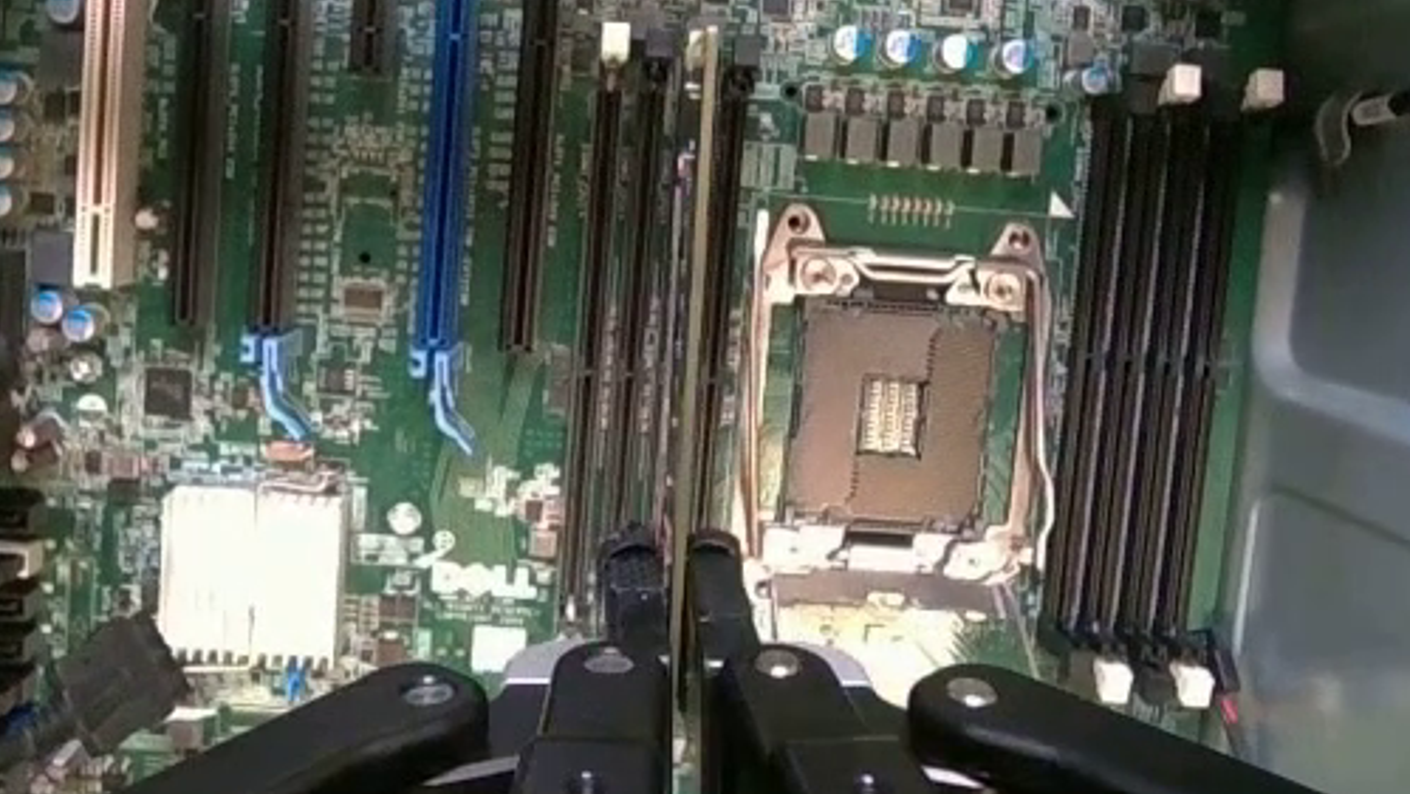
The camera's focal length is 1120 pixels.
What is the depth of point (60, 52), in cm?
26.9
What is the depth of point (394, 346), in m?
0.280
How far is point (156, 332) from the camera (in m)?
0.279
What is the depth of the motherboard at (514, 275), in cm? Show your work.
Real span ≈ 31.2 cm
Opposite edges: (19, 297), (1256, 243)
Span in the image = √((1256 - 19)² + (297 - 243)²) = 1238 px
Depth = focal length · real span / span in the image = 1120 · 31.2 / 1238 = 28.2 cm
